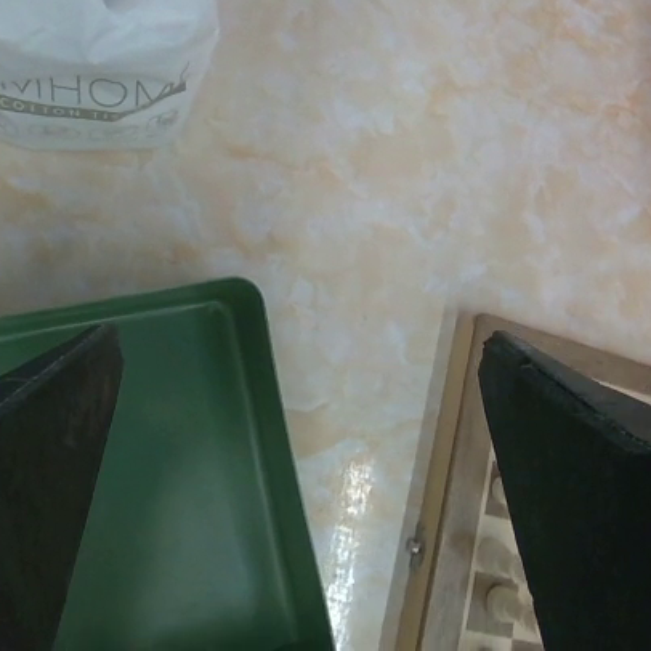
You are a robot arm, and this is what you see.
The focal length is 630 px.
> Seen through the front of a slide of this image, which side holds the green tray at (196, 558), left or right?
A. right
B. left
B.
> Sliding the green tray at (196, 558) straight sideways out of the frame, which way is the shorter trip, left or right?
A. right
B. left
B.
